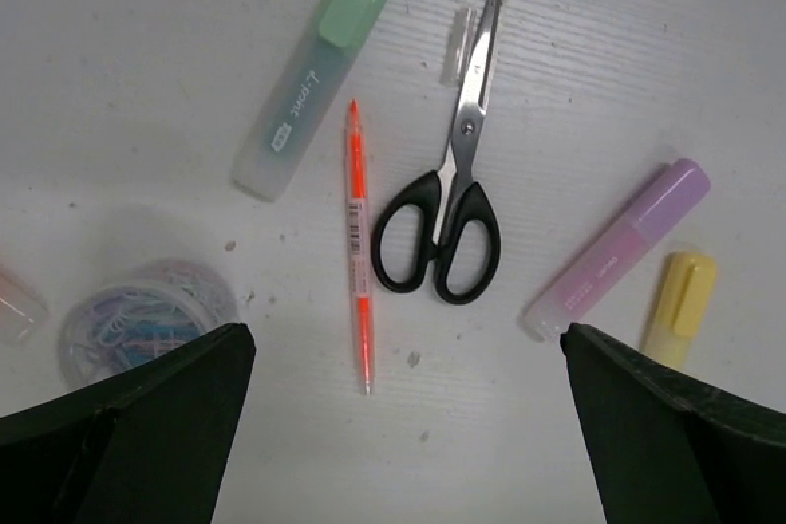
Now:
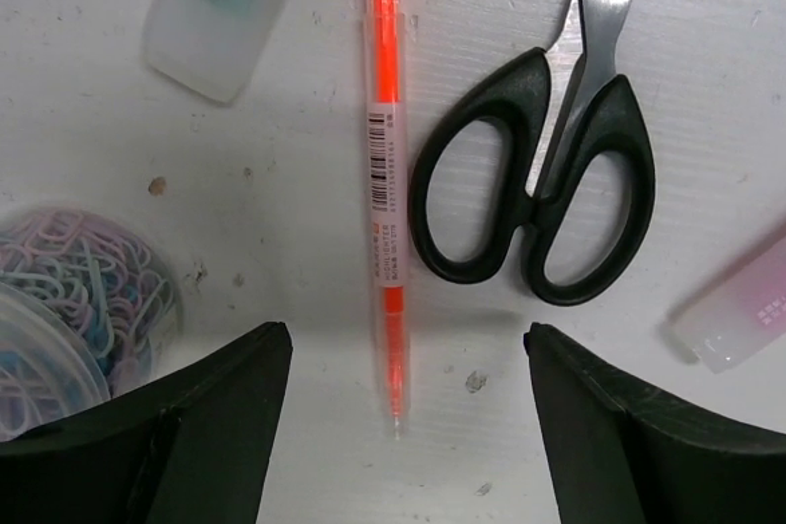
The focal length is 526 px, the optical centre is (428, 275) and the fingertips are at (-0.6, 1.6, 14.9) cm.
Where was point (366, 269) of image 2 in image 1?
[347, 287]
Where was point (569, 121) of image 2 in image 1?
[452, 205]
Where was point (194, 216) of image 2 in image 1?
[250, 262]
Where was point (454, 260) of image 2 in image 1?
[397, 281]
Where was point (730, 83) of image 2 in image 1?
[534, 183]
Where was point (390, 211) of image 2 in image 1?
[361, 254]
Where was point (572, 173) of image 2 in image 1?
[456, 231]
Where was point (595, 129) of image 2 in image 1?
[465, 208]
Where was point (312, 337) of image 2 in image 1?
[315, 331]
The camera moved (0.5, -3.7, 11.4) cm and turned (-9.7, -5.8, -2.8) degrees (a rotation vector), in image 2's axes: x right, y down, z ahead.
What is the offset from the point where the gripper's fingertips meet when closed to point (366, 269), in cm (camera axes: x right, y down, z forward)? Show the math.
Same point in image 1: (347, 287)
Lens distortion: small
Without the rotation = (347, 287) rotated by (9.7, 5.8, 2.8) degrees = (402, 195)
Disparity in y = 195 - 269 = -74 px
Pixels from centre = 195 - 275 = -80 px
Depth = (focal length × move down - pixels from centre × move ahead) / disparity = (526 × (-3.7) - (-80) × 11.4) / (-74) = (-1946.2 - (-912)) / (-74) = -1034.2 / (-74) = 14.0 cm
Right of the camera = (x - centre x) × depth / focal length = (366 - 428) × 14.0 / 526 = -1.7 cm
Down from the camera = (y - centre y) × depth / focal length = (269 - 275) × 14.0 / 526 = -0.2 cm
From the fingertips = (right, down, depth) - fingertips = (-1.7, -0.2, 14.0) - (-0.6, 1.6, 14.9) = (-1.1, -1.8, -0.9) cm
Between the fingers? maybe
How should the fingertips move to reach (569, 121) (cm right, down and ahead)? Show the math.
Same point in image 1: (452, 205)
Lens distortion: small
Without the rotation = (452, 205) rotated by (9.7, 5.8, 2.8) degrees = (514, 113)
Disparity in x = 514 - 569 = -55 px
Pixels from centre = 514 - 428 = 86 px
Depth = (focal length × move right - pixels from centre × move ahead) / disparity = (526 × 0.5 - 86 × 11.4) / (-55) = (263 - 980.4) / (-55) = -717.4 / (-55) = 13.0 cm
Right of the camera = (x - centre x) × depth / focal length = (569 - 428) × 13.0 / 526 = 3.5 cm
Down from the camera = (y - centre y) × depth / focal length = (121 - 275) × 13.0 / 526 = -3.8 cm
From the fingertips = (right, down, depth) - fingertips = (3.5, -3.8, 13.0) - (-0.6, 1.6, 14.9) = (4.1, -5.4, -1.9) cm
Between the fingers? no
